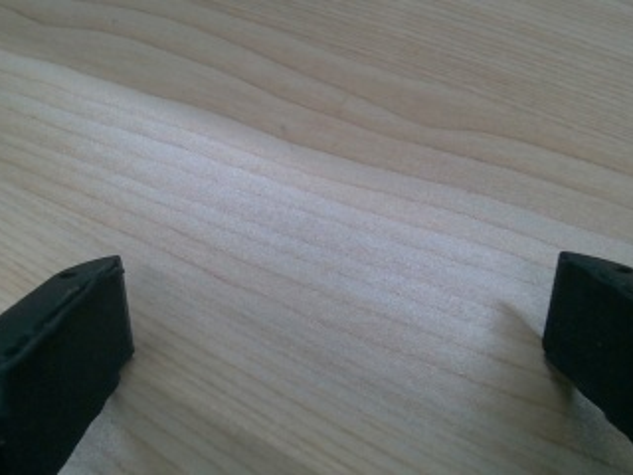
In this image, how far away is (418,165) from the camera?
0.12 meters

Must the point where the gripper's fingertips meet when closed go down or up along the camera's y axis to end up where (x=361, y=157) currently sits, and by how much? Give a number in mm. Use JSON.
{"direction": "up", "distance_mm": 29}

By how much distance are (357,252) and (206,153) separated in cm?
5.1

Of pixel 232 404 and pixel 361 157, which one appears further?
pixel 361 157

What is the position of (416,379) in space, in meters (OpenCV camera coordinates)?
(0.022, 0.031, 0.095)

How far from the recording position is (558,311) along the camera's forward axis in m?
0.08

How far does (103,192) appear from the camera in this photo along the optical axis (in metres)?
0.11

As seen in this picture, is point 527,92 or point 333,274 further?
point 527,92

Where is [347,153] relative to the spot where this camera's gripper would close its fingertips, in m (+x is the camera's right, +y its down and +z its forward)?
(0.004, -0.030, 0.009)

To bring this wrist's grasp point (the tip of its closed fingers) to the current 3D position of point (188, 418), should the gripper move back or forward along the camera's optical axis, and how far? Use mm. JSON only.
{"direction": "back", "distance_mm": 23}

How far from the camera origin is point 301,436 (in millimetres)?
89

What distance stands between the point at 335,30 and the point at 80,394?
0.13 m

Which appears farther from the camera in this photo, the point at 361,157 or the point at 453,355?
the point at 361,157

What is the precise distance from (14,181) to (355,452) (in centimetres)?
11.2

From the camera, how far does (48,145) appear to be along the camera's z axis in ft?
0.39

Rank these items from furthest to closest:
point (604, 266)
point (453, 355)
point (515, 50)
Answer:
point (515, 50) → point (453, 355) → point (604, 266)

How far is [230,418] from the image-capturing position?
9.0cm

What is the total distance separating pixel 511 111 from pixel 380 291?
72mm

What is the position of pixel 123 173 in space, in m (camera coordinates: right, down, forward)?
(-0.053, -0.018, 0.117)

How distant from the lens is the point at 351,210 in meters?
0.11

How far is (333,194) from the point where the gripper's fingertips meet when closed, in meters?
0.02

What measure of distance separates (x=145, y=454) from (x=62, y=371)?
0.116 feet

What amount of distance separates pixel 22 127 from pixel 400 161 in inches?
4.36

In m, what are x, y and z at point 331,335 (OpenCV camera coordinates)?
(0.003, 0.022, 0.098)

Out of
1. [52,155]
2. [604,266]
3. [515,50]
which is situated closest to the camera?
[604,266]

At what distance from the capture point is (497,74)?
13.8 cm

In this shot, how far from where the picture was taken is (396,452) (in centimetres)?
8.8
